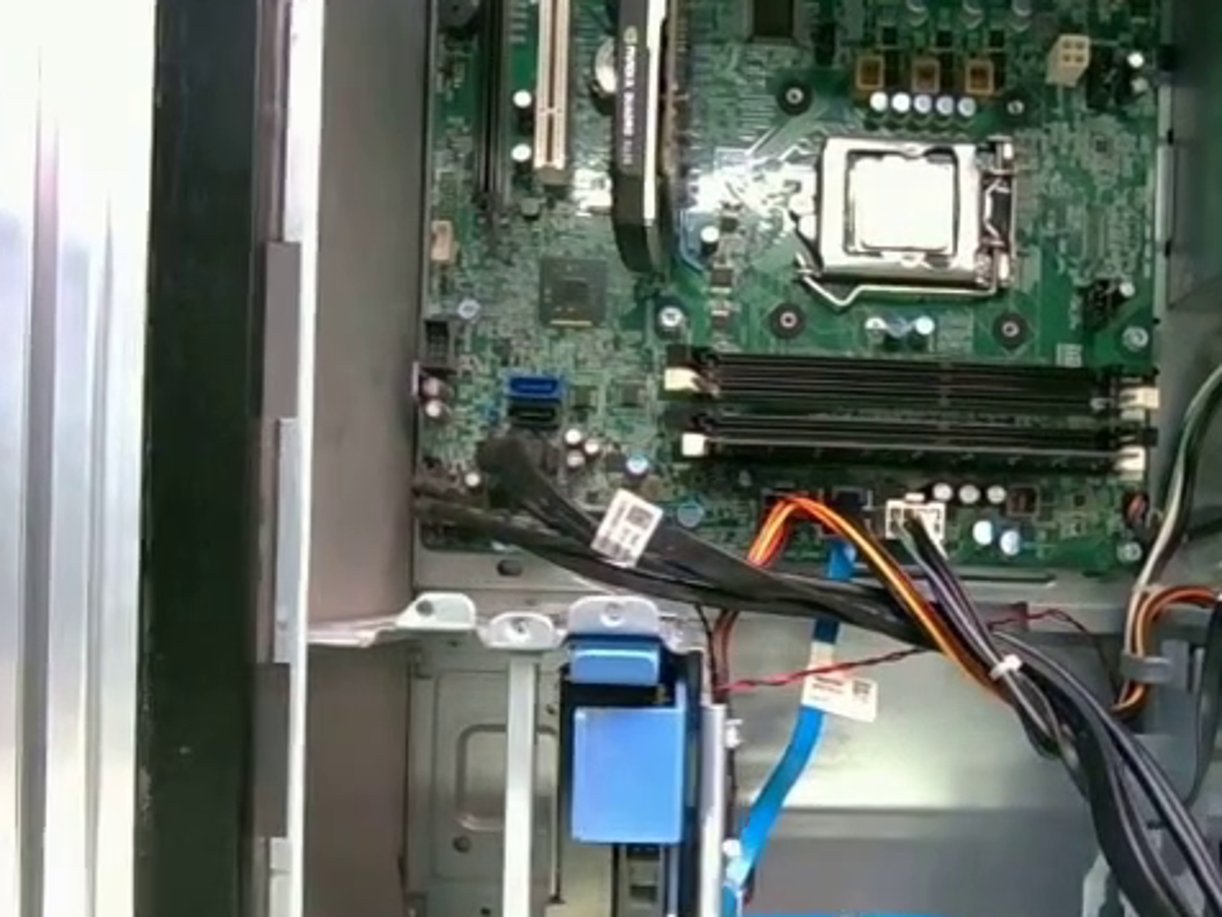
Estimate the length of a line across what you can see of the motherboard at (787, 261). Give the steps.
Physical size: about 24.1 cm
Opposite edges: (426, 256), (1153, 268)
Size in pixels = sqrt((1153 - 426)^2 + (268 - 256)^2) = 727 px
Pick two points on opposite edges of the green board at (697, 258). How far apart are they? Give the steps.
Physical size: about 24.0 cm
Opposite edges: (430, 253), (1154, 269)
Size in pixels = sqrt((1154 - 430)^2 + (269 - 253)^2) = 724 px
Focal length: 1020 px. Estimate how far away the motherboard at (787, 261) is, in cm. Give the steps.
Depth = focal length * physical size / size in pixels = 1020 * 24.1 / 727 = 33.8 cm
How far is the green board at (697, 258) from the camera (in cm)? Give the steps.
Depth = focal length * physical size / size in pixels = 1020 * 24.0 / 724 = 33.8 cm
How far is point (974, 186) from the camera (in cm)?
33.4
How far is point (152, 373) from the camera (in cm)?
17.5
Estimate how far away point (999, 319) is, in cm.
33.9
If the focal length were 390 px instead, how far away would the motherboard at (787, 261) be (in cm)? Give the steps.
Depth = focal length * physical size / size in pixels = 390 * 24.1 / 727 = 12.9 cm
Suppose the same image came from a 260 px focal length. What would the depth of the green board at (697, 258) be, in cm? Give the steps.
Depth = focal length * physical size / size in pixels = 260 * 24.0 / 724 = 8.6 cm
